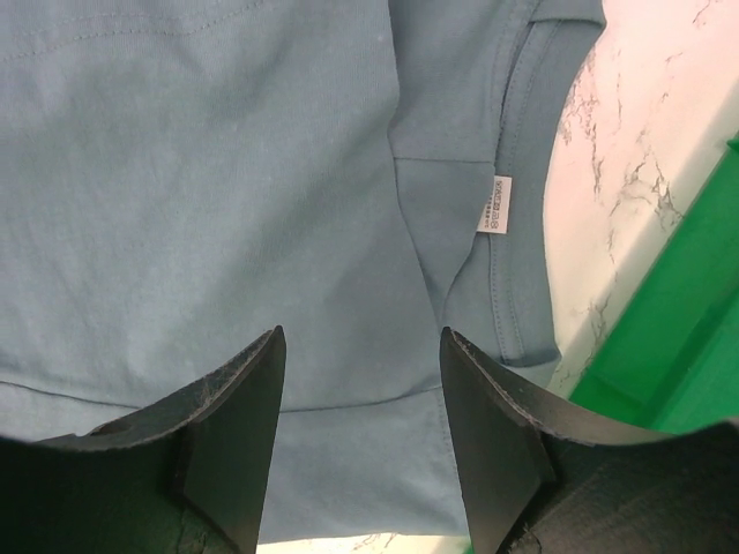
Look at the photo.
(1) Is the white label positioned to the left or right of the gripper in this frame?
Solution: Right.
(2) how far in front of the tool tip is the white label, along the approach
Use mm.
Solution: 72 mm.
